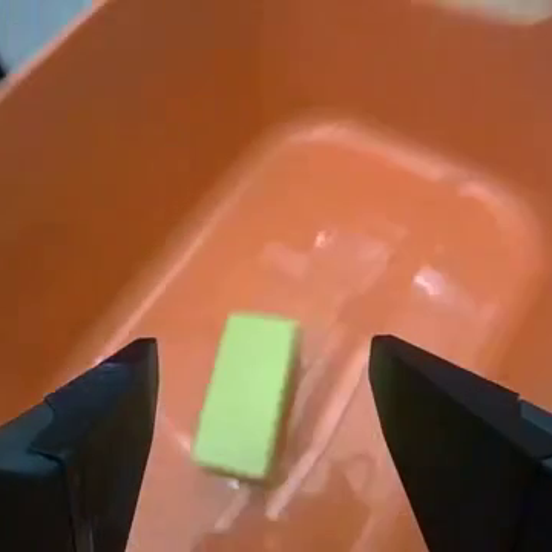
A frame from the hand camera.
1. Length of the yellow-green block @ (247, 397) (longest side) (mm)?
End to end, the yellow-green block @ (247, 397) spans about 62 millimetres.
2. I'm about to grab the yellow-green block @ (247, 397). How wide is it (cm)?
Edge to edge, the yellow-green block @ (247, 397) spans 3.0 centimetres.
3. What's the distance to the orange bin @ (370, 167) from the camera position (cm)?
The z-distance from the camera to the orange bin @ (370, 167) is 26.2 centimetres.
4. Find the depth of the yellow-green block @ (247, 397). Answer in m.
Measured from the camera, the yellow-green block @ (247, 397) is 0.191 metres away.
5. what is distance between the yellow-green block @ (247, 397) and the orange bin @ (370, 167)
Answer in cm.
The straight-line distance between the yellow-green block @ (247, 397) and the orange bin @ (370, 167) is 14.4 centimetres.
